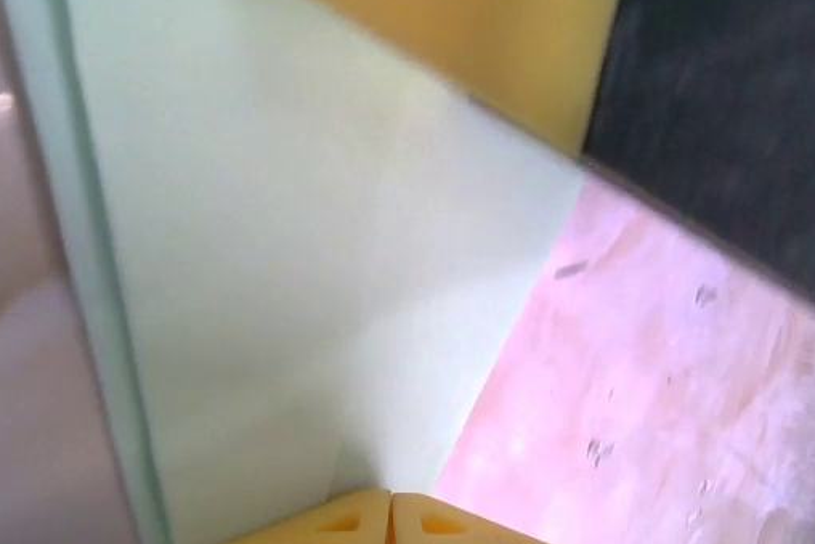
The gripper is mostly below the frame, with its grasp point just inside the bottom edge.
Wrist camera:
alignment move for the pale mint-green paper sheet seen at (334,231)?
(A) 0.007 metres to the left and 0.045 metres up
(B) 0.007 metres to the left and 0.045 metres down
A
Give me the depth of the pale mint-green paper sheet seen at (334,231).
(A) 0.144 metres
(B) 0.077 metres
B
